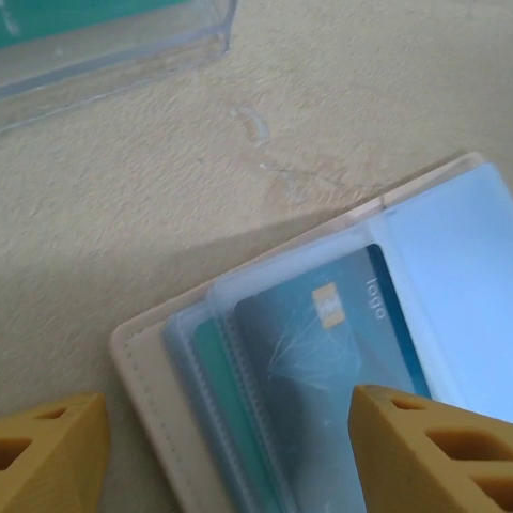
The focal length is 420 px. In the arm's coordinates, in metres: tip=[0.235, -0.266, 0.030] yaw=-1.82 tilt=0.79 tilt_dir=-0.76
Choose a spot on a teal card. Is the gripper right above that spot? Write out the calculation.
Teal card: pixel (220, 395)
Going straight down, the gripper lands at: (214, 402)
Error right in the image: about 0.002 m
Error up in the image: about 0.001 m
Image right, in the arm's axes = (cos(yaw), sin(yaw)) = (cos(-1.82), sin(-1.82)) = (-0.247, -0.969)
Image up, in the arm's axes = (-sin(yaw), cos(yaw)) = (0.969, -0.247)
Move = error right * image right + error up * image up = 0.002 * (-0.247, -0.969) + 0.001 * (0.969, -0.247) = (0.000, -0.002) m
New position = tip + move = (0.235, -0.266) + (0.000, -0.002) = (0.235, -0.268) m
Distance to move = sqrt(0.000^2 + (-0.002)^2) = 0.002 m
Lined up (within 0.02 m)? 0.002 < 0.02, so yes
